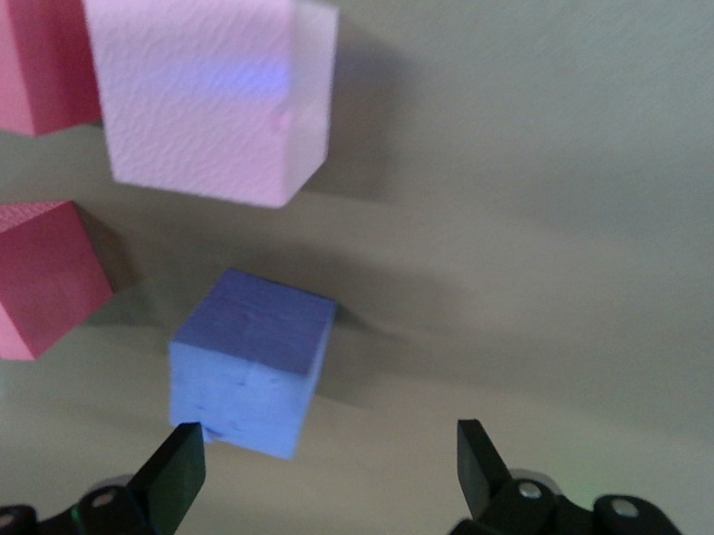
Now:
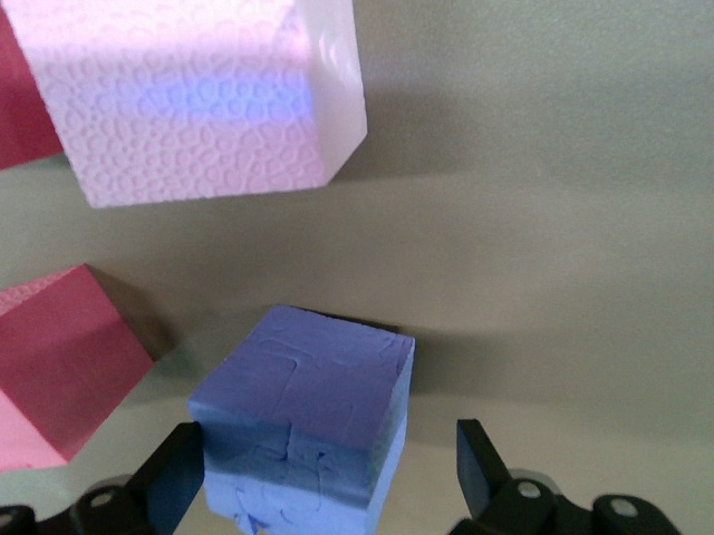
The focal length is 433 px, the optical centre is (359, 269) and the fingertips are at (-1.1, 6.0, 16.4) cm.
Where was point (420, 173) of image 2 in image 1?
[358, 197]
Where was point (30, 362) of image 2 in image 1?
[19, 275]
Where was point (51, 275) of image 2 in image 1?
[40, 204]
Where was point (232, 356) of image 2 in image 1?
[200, 306]
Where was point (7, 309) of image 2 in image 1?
[5, 227]
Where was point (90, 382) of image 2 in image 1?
[63, 300]
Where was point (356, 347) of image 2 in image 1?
[292, 306]
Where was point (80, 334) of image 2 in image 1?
[60, 259]
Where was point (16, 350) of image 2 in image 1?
[9, 263]
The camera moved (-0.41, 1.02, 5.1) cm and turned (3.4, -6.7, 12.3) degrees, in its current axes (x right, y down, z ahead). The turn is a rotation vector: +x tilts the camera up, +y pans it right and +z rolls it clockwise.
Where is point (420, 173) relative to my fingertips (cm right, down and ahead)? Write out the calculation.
Match in image 1: (358, 197)
Lens distortion: small
With the camera's turn undone = (358, 197) rotated by (-3.4, 6.7, -12.3) degrees = (396, 219)
Shift in y = 219 - 173 = 46 px
Pixels from centre = 219 - 269 = -50 px
Depth = (focal length * move down - pixels from centre * move ahead) / shift = (433 * 1.02 - (-50) * 5.1) / 46 = (441.66 - (-255)) / 46 = 696.66 / 46 = 15.1 cm
Right of the camera = (x - centre x) * depth / focal length = (420 - 359) * 15.1 / 433 = 2.1 cm
Down from the camera = (y - centre y) * depth / focal length = (173 - 269) * 15.1 / 433 = -3.3 cm
Offset = (right, down, depth) - fingertips = (2.1, -3.3, 15.1) - (-1.1, 6.0, 16.4) = (3.2, -9.3, -1.3) cm
Would closing now pinch that exact spot? no
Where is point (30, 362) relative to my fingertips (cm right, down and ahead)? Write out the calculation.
Match in image 1: (19, 275)
Lens distortion: small
With the camera's turn undone = (19, 275) rotated by (-3.4, 6.7, -12.3) degrees = (103, 361)
Shift in x = 103 - 30 = 73 px
Pixels from centre = 103 - 359 = -256 px
Depth = (focal length * move right - pixels from centre * move ahead) / shift = (433 * (-0.41) - (-256) * 5.1) / 73 = (-177.53 - (-1305.6)) / 73 = 1128.07 / 73 = 15.5 cm
Right of the camera = (x - centre x) * depth / focal length = (30 - 359) * 15.5 / 433 = -11.8 cm
Down from the camera = (y - centre y) * depth / focal length = (362 - 269) * 15.5 / 433 = 3.3 cm
Offset = (right, down, depth) - fingertips = (-11.8, 3.3, 15.5) - (-1.1, 6.0, 16.4) = (-10.7, -2.7, -0.9) cm
Would closing now pinch that exact spot? no
